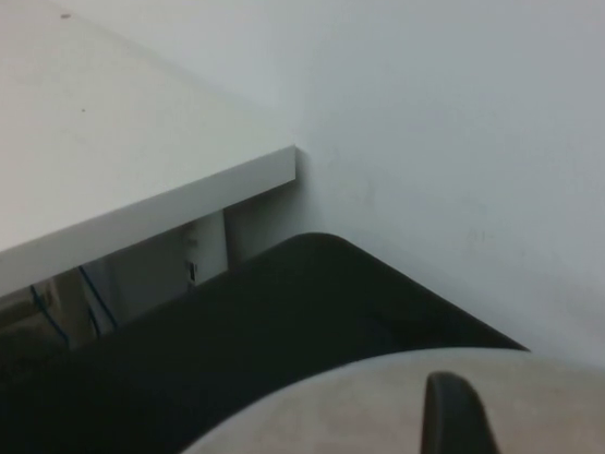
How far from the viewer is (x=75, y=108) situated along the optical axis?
1.880 feet

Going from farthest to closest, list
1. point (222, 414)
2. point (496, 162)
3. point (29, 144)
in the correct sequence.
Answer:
point (29, 144) → point (496, 162) → point (222, 414)

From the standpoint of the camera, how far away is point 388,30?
424mm

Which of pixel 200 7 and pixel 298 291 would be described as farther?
pixel 200 7

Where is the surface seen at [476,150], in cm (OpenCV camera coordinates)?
(10.6, -4.7, 40.4)

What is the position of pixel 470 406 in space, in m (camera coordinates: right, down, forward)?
(0.026, 0.027, 0.100)

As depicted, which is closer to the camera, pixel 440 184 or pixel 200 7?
pixel 440 184

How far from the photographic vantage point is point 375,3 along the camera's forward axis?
42.5 centimetres

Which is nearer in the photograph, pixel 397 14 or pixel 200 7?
pixel 397 14

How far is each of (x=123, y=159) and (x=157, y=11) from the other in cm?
20.0

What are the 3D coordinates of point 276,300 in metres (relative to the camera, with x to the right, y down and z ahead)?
(-0.014, 0.040, 0.361)

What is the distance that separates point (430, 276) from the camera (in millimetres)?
470

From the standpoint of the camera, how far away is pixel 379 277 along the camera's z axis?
0.378 m

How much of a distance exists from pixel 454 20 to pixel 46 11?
57.7 centimetres

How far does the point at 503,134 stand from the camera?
0.388 m

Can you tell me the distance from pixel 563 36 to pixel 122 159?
1.038ft

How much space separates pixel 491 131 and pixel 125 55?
42.0 cm

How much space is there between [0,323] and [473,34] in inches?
53.06

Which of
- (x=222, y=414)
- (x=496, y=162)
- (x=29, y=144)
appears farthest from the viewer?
(x=29, y=144)

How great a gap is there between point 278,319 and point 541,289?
16.1 centimetres

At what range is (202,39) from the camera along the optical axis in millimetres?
591

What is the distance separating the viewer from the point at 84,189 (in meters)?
0.470

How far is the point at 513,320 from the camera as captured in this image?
1.381ft
